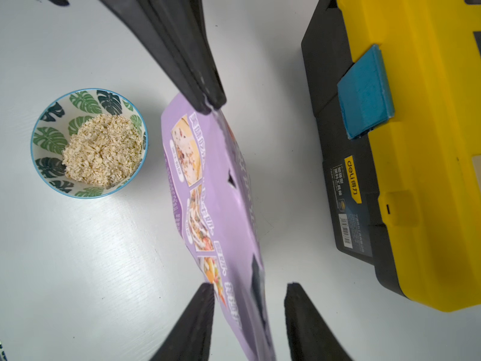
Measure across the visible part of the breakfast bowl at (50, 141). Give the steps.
Real size ~ 12.2 cm
Edges: (89, 88), (89, 198)
Size in pixels = 198 - 88 = 110 px
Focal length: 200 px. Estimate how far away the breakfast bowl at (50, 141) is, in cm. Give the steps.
Depth = focal length * real size / size in pixels = 200 * 12.2 / 110 = 22.2 cm
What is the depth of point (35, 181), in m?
0.27
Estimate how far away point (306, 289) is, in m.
0.30
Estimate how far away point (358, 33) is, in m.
0.20
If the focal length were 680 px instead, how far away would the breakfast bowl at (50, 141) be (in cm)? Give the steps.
Depth = focal length * real size / size in pixels = 680 * 12.2 / 110 = 75.4 cm
